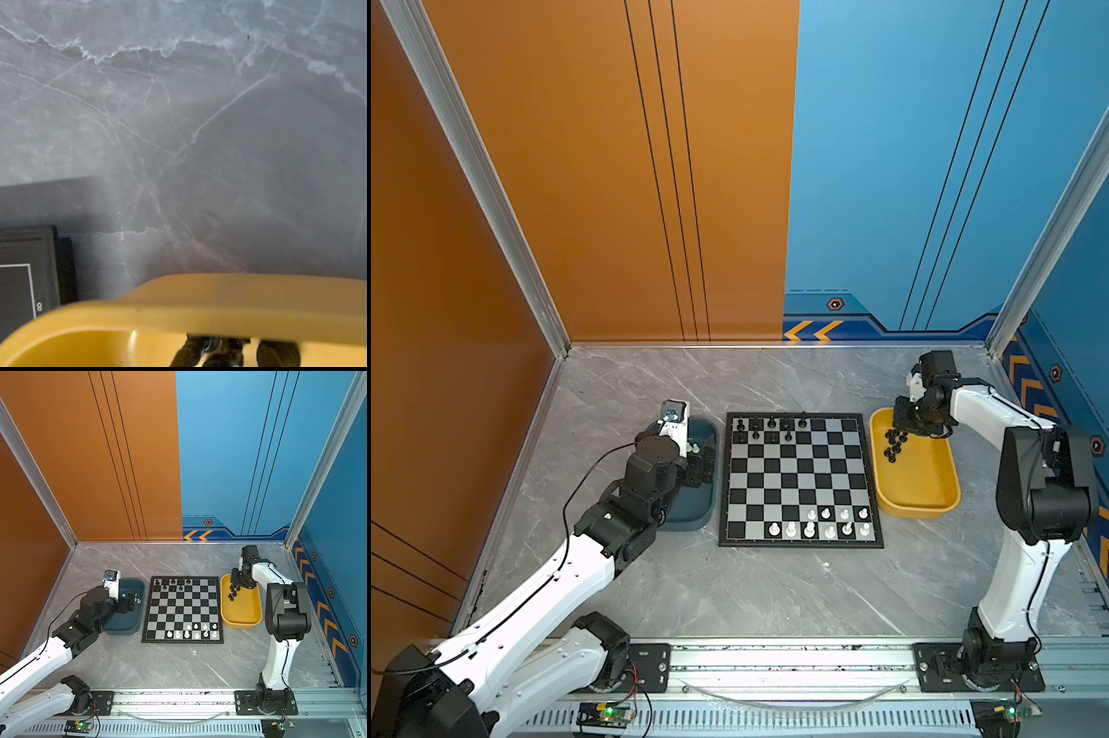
Input: If I'm looking through this camera, how far away is the surface at <270, 64> (cm)? Just the number.
Output: 12.1
Input: the depth at the surface at <242, 0> (cm)? Just the number.
Output: 12.5
Input: Tell me the distance between the surface at <177, 170> and the surface at <153, 116>. Give it in cm. Just the number.
Output: 2.6
Input: whats closer to the camera the surface at <280, 338> or the surface at <177, 170>
Output: surface at <280, 338>
Input: The surface at <242, 0> is how far from the surface at <244, 115> (cm)? Just the number.
Output: 4.4
Input: What depth does the camera see the surface at <244, 115> at (cm)? Just the number.
Output: 12.5
Input: I'd like to know the distance between the surface at <280, 338> and the surface at <153, 65>. Give it in cm. Just the number.
Output: 11.8
